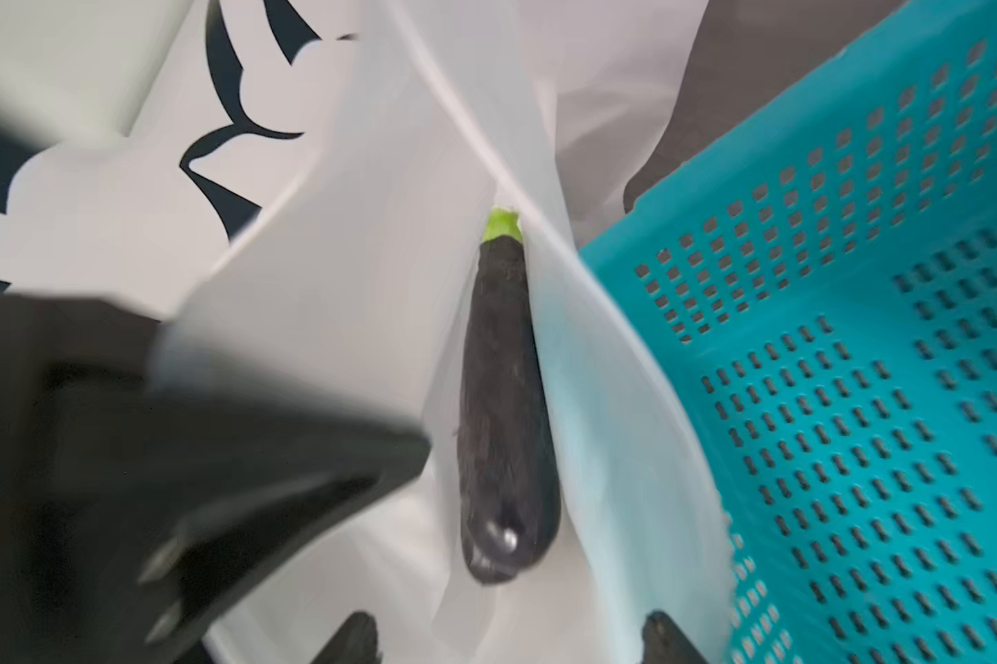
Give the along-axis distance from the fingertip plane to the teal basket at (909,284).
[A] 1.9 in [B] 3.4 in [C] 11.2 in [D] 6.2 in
[D] 6.2 in

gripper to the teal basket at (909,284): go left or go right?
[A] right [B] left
[A] right

